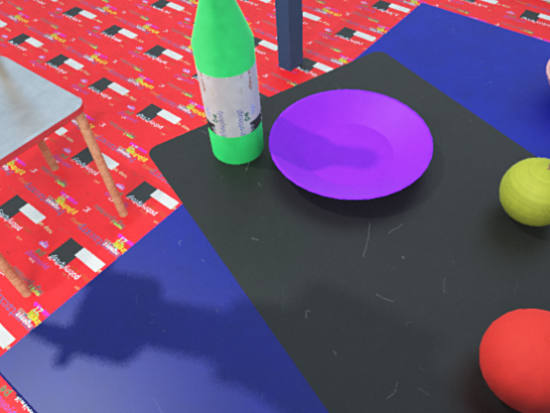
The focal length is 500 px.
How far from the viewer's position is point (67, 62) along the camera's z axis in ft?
7.619

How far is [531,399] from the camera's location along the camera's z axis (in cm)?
33.4

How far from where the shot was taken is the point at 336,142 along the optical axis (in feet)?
1.888

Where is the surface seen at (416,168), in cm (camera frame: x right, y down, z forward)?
(14.8, -4.0, 52.0)

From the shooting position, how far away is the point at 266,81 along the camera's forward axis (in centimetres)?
214.5

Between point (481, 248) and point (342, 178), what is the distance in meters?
0.159

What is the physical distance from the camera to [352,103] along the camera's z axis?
1.972ft

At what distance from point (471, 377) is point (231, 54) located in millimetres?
347

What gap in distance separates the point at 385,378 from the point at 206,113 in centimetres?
31.6

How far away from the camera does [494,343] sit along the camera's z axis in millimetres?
355

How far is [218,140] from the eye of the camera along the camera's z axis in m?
0.546

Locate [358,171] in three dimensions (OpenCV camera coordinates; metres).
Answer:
(0.092, -0.039, 0.543)

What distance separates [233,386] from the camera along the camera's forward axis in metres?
0.400

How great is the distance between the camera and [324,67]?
219.5 cm

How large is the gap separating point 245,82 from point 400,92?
23.9 centimetres

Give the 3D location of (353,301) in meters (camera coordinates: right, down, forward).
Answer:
(0.071, 0.085, 0.444)

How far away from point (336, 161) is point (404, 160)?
2.94 inches
